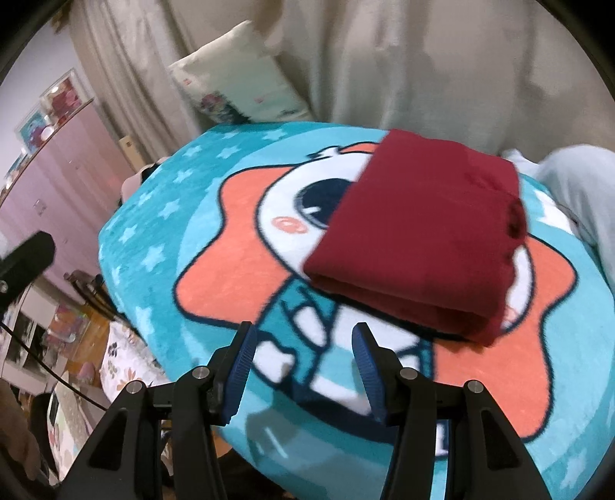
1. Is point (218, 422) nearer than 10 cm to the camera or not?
yes
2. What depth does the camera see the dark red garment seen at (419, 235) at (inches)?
5.7 in
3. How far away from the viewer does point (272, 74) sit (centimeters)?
35.7 cm
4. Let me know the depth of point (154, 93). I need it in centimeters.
58.5 cm
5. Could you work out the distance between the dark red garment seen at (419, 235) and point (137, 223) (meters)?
0.486 m
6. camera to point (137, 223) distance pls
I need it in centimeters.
38.9 cm
